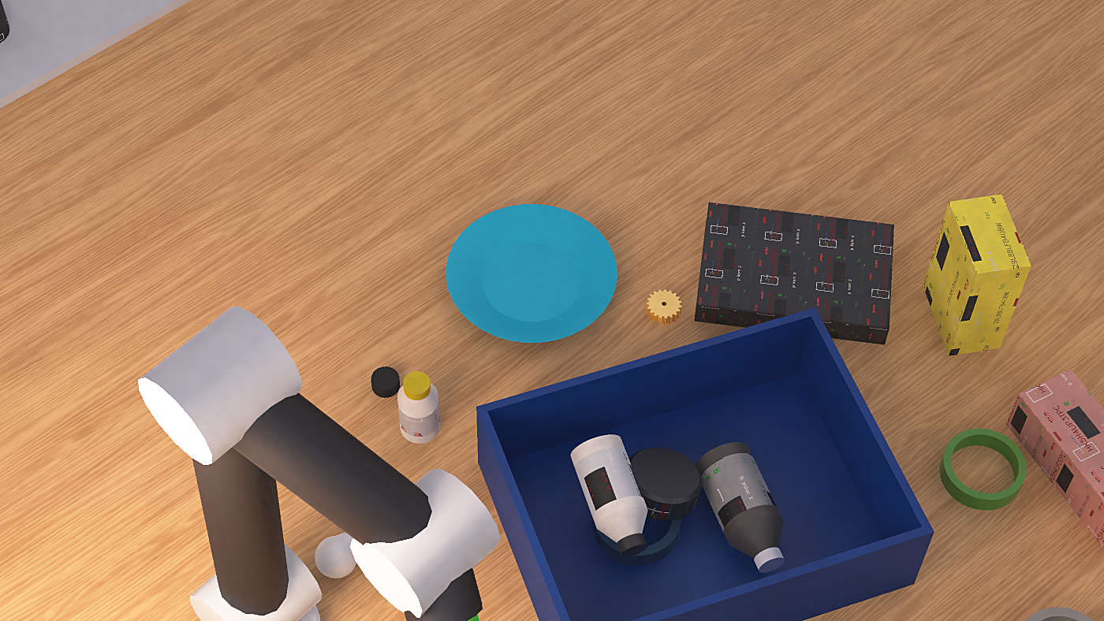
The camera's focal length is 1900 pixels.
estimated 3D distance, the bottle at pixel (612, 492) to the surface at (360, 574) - 0.29 m
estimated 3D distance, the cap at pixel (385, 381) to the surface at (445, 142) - 0.38 m
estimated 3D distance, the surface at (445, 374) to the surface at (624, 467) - 0.29 m
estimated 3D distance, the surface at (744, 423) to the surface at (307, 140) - 0.67 m
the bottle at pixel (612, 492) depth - 2.00 m
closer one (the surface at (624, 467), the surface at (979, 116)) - the surface at (624, 467)
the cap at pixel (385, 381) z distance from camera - 2.18 m
